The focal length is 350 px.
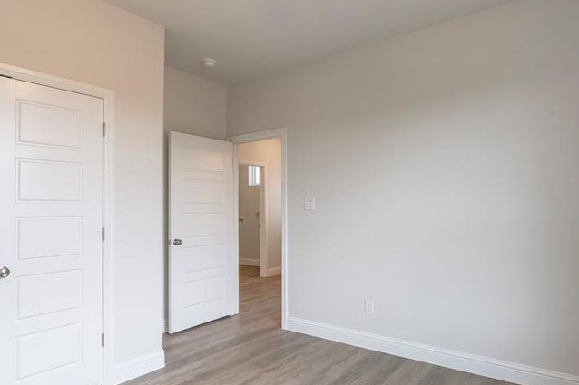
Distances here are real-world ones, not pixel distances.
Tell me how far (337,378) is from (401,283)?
37.5 inches

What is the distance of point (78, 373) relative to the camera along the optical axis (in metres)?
2.67

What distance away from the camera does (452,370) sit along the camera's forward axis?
2.69 metres

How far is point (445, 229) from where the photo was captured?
9.18 feet

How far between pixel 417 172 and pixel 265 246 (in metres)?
4.39

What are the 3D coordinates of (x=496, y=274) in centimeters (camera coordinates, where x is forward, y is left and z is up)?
(252, -159, -63)

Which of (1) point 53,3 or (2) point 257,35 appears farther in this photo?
(2) point 257,35

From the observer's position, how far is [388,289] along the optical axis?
123 inches

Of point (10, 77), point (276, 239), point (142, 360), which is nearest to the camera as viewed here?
point (10, 77)

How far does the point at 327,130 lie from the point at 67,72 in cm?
215

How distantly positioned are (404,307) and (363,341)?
570 millimetres

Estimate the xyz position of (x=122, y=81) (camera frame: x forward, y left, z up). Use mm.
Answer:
(2973, 1272, 862)

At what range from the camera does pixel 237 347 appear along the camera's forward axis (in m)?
3.41

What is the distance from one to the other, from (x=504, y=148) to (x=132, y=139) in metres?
2.91

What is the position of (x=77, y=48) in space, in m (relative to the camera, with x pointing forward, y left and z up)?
(2.76, 1.48, 1.03)

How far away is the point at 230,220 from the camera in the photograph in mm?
4477

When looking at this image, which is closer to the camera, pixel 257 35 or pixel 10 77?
pixel 10 77

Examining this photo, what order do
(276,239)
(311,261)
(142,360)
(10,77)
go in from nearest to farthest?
(10,77)
(142,360)
(311,261)
(276,239)

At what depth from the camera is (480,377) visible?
2.56 m

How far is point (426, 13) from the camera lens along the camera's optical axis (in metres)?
2.75

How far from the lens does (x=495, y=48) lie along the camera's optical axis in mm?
2599

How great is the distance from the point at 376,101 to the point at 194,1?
170 centimetres

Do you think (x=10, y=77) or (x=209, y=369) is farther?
(x=209, y=369)
